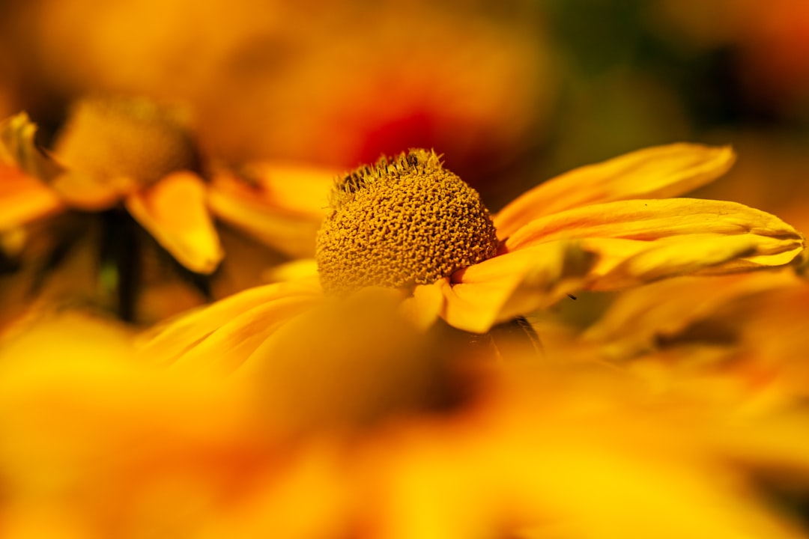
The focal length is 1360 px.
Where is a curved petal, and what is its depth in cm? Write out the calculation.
Position in the image: (655, 223)
Opposite edges: (507, 240), (796, 230)
Span in the image = √((796 − 507)² + (240 − 230)²) = 289 px
True span ≈ 3.0 cm
Depth = focal length × true span / span in the image = 1360 × 3.0 / 289 = 14.1 cm
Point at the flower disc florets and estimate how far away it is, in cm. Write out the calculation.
Position in the image: (402, 225)
Opposite edges: (317, 245), (485, 207)
Span in the image = √((485 − 317)² + (245 − 207)²) = 172 px
True span ≈ 1.9 cm
Depth = focal length × true span / span in the image = 1360 × 1.9 / 172 = 15.0 cm
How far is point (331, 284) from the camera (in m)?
0.149
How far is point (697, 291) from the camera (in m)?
0.183
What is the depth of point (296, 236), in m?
0.187
